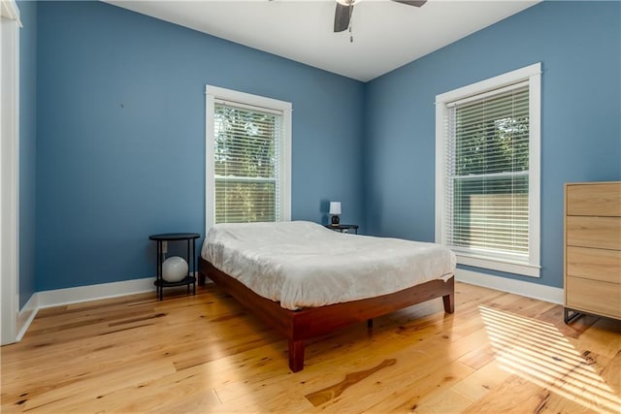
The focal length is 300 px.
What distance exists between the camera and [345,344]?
196 centimetres

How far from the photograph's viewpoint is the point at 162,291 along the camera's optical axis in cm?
299

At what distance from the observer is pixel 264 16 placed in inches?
122

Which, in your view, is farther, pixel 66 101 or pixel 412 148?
pixel 412 148

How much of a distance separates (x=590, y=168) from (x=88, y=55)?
4.66 m

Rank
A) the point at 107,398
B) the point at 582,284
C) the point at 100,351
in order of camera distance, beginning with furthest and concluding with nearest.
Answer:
the point at 582,284 → the point at 100,351 → the point at 107,398

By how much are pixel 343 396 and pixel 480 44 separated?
3.79 meters

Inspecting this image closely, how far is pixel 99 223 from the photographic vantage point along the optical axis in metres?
2.86

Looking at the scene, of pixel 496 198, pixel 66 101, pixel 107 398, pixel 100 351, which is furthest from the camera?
pixel 496 198

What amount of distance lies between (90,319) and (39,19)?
2.64 m

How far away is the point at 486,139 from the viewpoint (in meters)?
3.41

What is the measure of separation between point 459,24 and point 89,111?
3911 mm

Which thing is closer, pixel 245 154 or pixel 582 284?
pixel 582 284

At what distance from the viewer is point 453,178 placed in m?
3.76

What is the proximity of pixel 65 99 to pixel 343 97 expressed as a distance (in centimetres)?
341

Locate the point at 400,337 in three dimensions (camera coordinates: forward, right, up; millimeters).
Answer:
(2059, 624, -911)

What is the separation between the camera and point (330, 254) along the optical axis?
2.20m

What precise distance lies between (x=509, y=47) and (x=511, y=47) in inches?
0.8

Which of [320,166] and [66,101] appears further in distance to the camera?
[320,166]

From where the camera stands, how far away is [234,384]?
1528 mm

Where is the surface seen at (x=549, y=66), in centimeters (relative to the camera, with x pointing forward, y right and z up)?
(281, 227, 134)

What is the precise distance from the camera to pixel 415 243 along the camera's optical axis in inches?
101

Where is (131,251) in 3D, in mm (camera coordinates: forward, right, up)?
(3014, -1823, -455)
